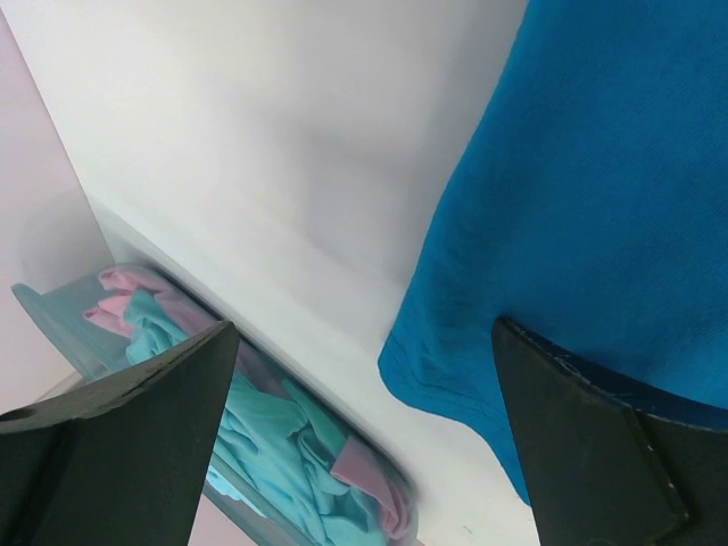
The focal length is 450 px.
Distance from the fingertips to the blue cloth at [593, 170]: 84 mm.
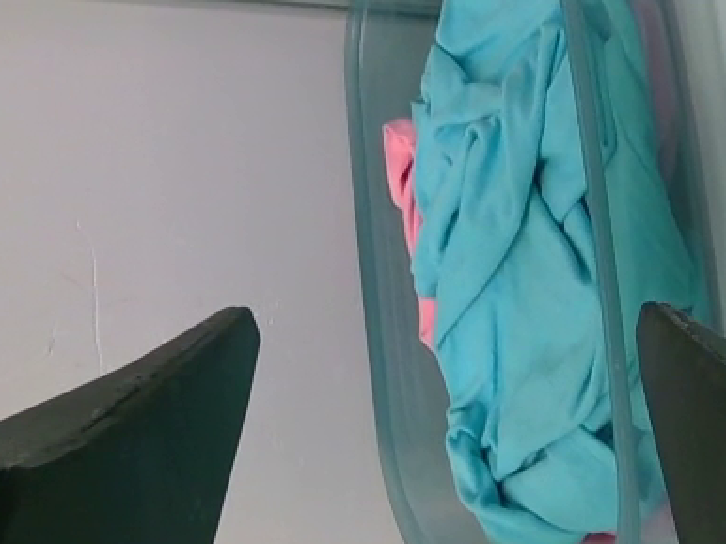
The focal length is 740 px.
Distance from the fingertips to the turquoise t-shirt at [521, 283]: 199 mm.
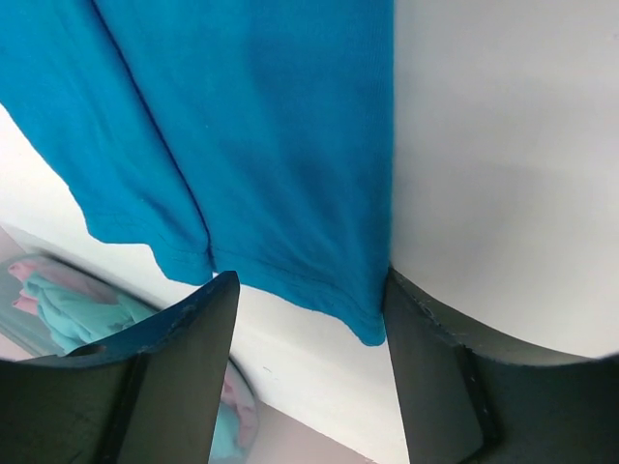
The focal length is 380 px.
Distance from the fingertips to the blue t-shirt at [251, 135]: 59 mm.
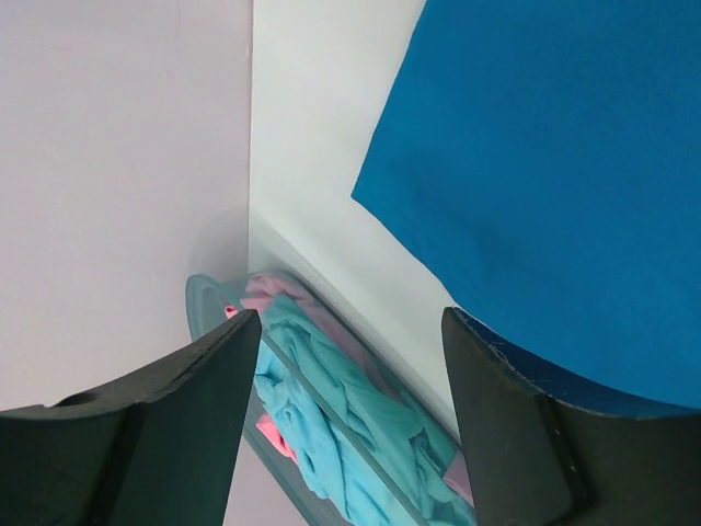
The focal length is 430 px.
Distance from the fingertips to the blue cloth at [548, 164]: 106 mm.
